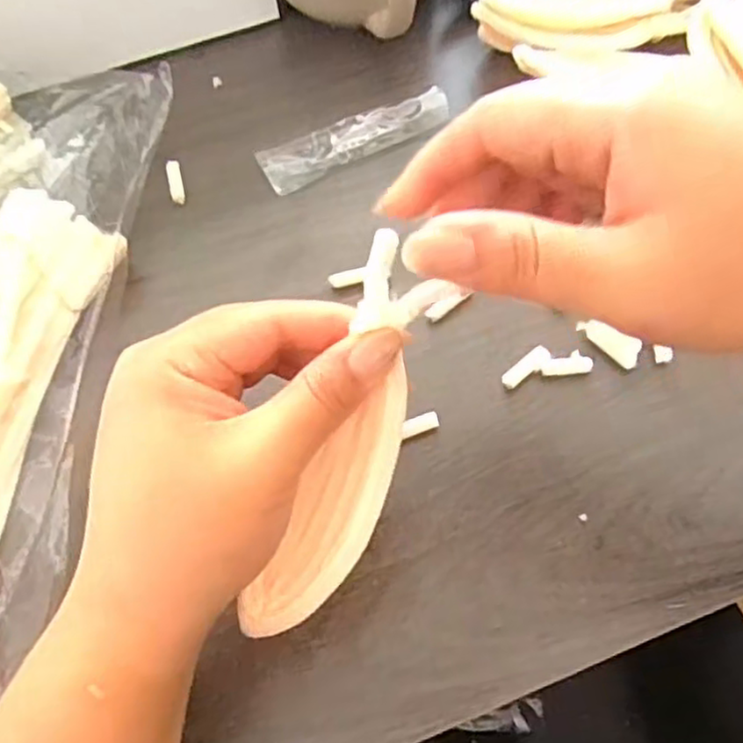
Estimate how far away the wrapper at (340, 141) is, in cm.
40.0
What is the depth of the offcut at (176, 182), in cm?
39.5
